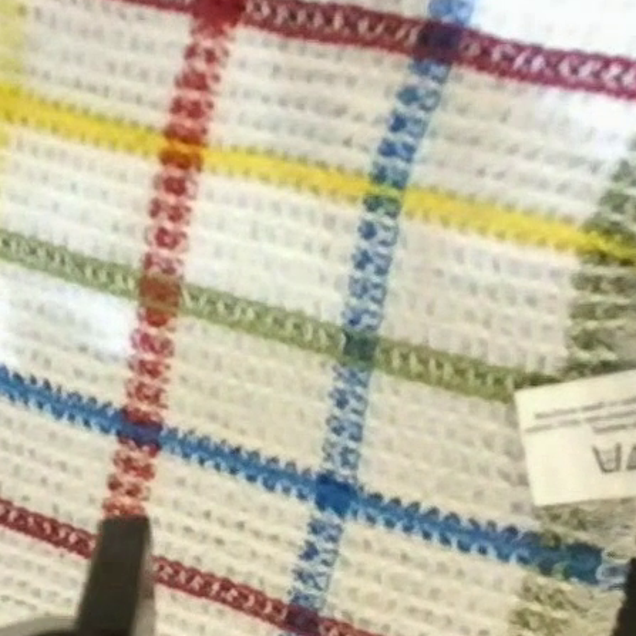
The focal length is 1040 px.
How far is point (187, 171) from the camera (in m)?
0.21
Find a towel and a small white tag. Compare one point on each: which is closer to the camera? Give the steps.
Towel: at (7, 241), depth: about 22.0 cm
Small white tag: at (596, 423), depth: about 18.9 cm
Compare the depths: 18.9 < 22.0
Closer: small white tag
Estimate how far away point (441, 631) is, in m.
0.21
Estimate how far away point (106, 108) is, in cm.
20.8
